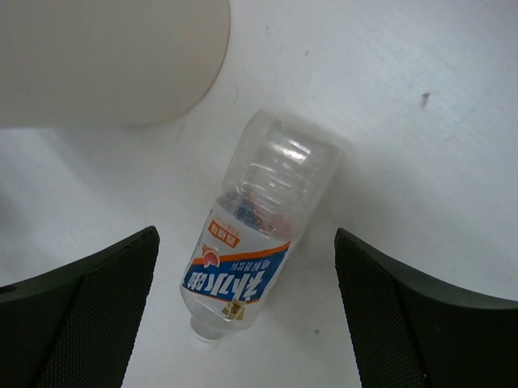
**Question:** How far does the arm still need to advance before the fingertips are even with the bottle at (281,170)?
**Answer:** Around 0.07 m forward.

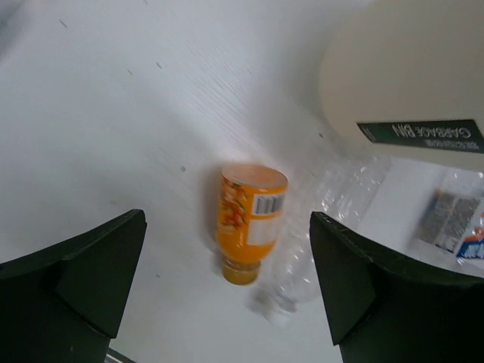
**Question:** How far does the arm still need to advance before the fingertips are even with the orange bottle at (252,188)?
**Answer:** Around 0.08 m forward.

